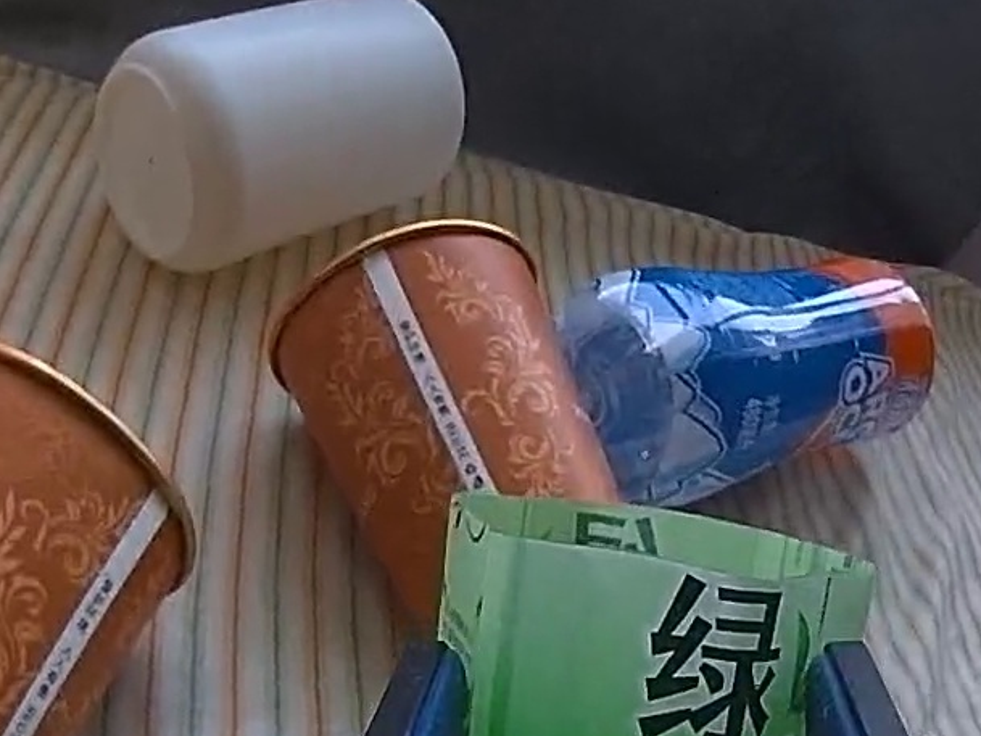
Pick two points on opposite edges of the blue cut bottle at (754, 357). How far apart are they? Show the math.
Physical size ≈ 5.4 cm
Edges: (722, 271), (791, 456)
Apparent size = sqrt((791 - 722)^2 + (456 - 271)^2) = 197 px
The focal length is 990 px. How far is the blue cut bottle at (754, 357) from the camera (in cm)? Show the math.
Distance = focal length * physical size / apparent size = 990 * 5.4 / 197 = 27.1 cm
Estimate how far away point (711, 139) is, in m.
0.448
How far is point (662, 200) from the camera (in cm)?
46.3
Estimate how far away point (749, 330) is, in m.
0.258
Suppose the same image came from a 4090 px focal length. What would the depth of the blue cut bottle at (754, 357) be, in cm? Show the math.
Distance = focal length * physical size / apparent size = 4090 * 5.4 / 197 = 112.1 cm
